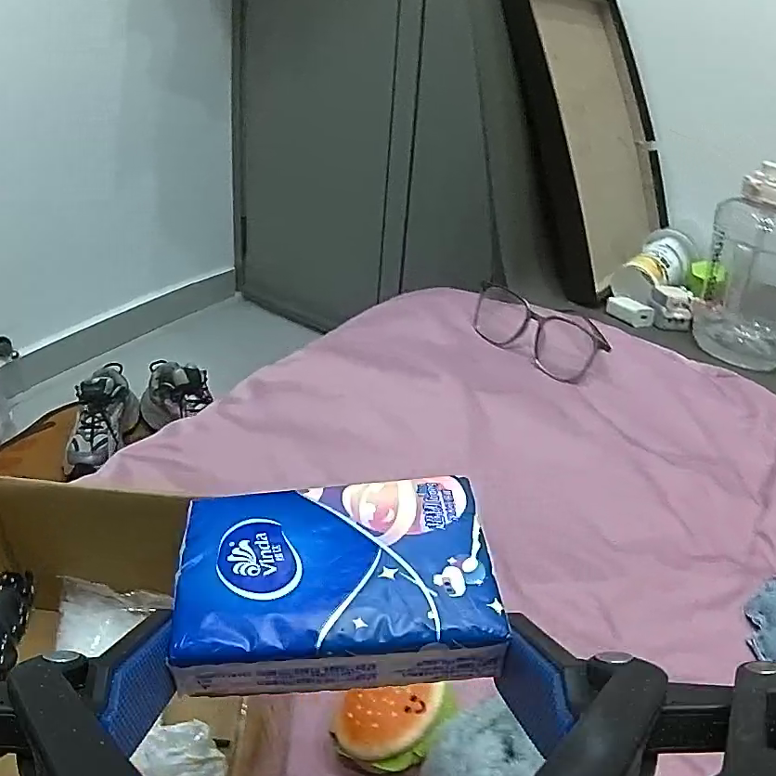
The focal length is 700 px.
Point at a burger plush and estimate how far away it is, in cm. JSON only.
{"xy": [389, 722], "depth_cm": 29.3}
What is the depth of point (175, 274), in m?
1.617
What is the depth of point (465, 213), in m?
1.260
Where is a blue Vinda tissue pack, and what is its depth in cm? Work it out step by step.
Position in the image: (339, 576)
Endpoints: (172, 603), (494, 573)
Apparent span = sqrt((494 - 172)^2 + (603 - 573)^2) = 323 px
True span ≈ 6.3 cm
Distance from the camera = focal length * true span / apparent span = 700 * 6.3 / 323 = 13.7 cm
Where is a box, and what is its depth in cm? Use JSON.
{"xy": [97, 509], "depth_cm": 31.7}
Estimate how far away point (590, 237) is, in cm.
79.3
